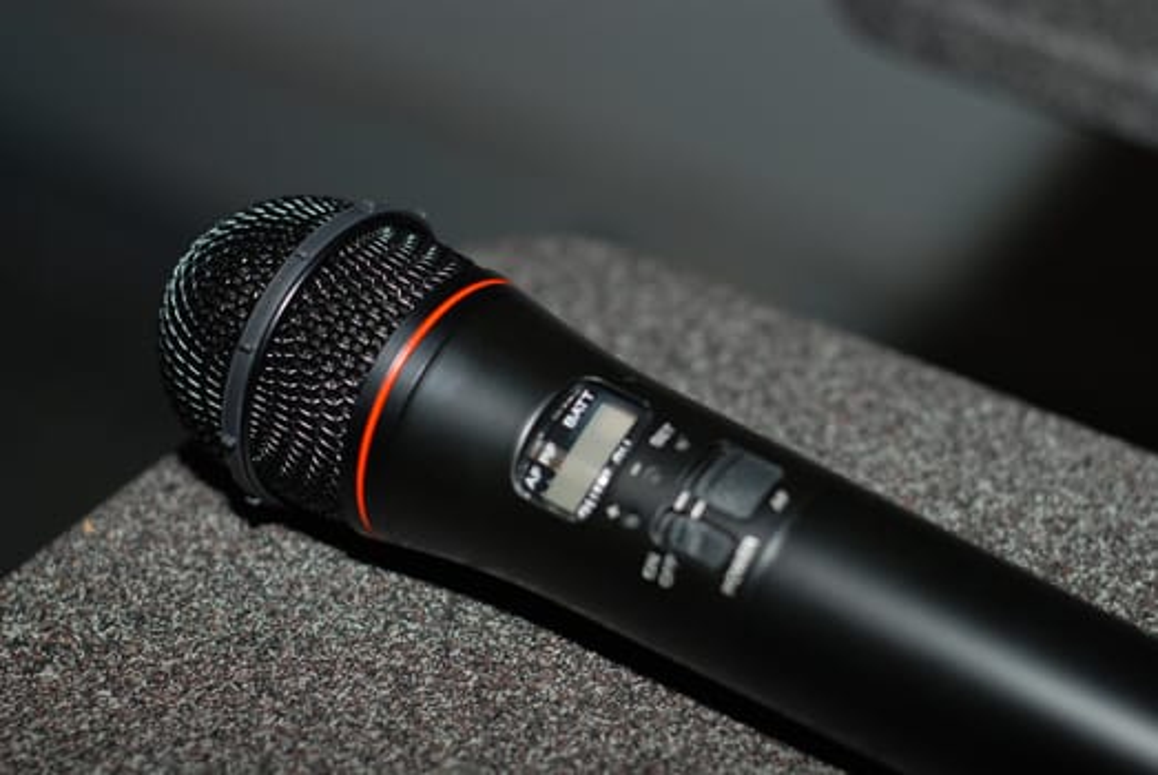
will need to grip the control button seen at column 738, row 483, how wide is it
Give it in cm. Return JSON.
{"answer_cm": 1.2}
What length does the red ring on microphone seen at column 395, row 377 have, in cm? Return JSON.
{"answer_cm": 4.7}
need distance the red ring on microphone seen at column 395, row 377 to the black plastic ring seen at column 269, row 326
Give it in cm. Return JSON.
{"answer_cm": 2.3}
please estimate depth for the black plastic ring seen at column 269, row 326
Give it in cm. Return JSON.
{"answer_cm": 42.7}
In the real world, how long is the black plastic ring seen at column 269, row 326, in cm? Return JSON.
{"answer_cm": 5.0}
